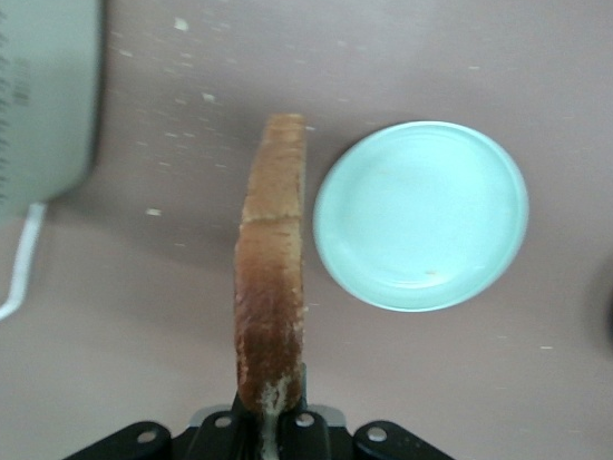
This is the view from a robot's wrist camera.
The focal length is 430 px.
<question>How far from the camera would you say the surface at (x=201, y=457) is?</question>
<answer>The camera sees the surface at (x=201, y=457) at a depth of 97 mm.</answer>
<question>How much farther away does the surface at (x=524, y=374) sit than the surface at (x=562, y=0)?</question>
<answer>In this image, the surface at (x=524, y=374) is behind the surface at (x=562, y=0) by roughly 155 mm.</answer>
<question>what is distance of the surface at (x=283, y=84) to the camera</question>
<answer>Looking through the camera, the surface at (x=283, y=84) is about 394 mm away.</answer>
<question>how far past the surface at (x=12, y=204) is the surface at (x=435, y=68), depth-wise</question>
<answer>The camera's distance to the surface at (x=435, y=68) is greater than its distance to the surface at (x=12, y=204) by 68 mm.</answer>
